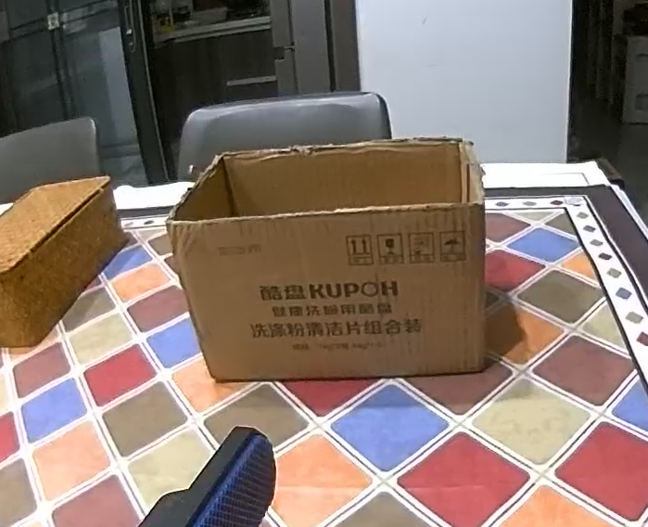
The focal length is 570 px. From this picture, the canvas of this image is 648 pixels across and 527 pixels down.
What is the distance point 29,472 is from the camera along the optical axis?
0.415 metres

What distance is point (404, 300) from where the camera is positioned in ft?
1.348

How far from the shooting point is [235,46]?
11.512 ft

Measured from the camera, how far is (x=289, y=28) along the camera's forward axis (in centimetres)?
176.1

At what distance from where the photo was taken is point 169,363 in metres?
0.520

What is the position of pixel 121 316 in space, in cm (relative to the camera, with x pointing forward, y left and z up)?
(60.6, 22.7, -5.6)

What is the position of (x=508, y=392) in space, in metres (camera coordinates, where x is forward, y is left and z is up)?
(0.415, -0.139, -0.100)

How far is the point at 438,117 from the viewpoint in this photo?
1.565 metres

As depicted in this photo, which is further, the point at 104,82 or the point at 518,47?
the point at 104,82

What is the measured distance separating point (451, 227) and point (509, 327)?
0.509 ft

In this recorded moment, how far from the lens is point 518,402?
15.90 inches

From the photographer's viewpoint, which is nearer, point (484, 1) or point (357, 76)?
point (484, 1)

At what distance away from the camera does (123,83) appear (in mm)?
1829

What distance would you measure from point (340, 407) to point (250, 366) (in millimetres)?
84

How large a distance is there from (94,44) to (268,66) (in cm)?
187.3

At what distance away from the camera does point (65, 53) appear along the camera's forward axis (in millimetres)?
1804

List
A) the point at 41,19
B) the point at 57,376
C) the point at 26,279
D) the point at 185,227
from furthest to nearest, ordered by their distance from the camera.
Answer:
the point at 41,19 > the point at 26,279 > the point at 57,376 > the point at 185,227

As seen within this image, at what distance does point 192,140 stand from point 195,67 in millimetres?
2925

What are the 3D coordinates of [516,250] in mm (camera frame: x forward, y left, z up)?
(601, -210, 15)

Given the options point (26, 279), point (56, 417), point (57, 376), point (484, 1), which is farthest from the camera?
point (484, 1)

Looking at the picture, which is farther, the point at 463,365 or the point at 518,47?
the point at 518,47

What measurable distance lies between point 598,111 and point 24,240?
3.717 metres

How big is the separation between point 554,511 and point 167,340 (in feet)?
1.280
